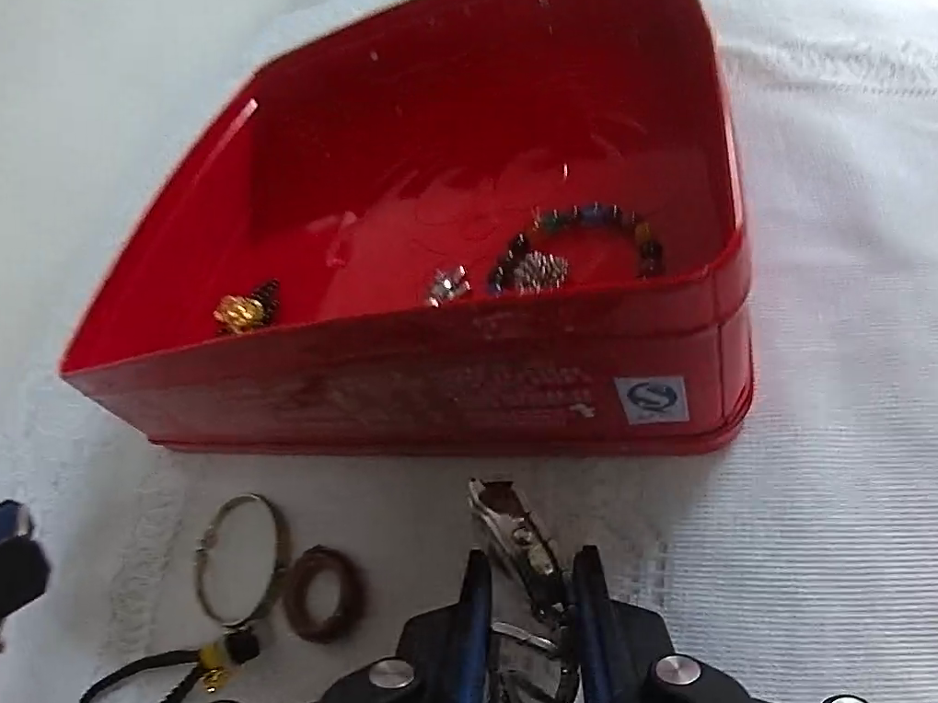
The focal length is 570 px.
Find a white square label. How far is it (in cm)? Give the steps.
Position in the image: (651, 401)
Edges: (621, 401), (686, 397)
Size in pixels = √((686 - 621)² + (401 - 397)²) = 65 px
Actual size ≈ 1.5 cm
Distance = focal length × actual size / size in pixels = 570 × 1.5 / 65 = 13.2 cm
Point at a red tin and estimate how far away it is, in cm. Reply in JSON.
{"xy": [390, 152], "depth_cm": 27.5}
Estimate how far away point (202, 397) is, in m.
0.157
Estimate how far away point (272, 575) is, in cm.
17.0
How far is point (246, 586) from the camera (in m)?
0.175
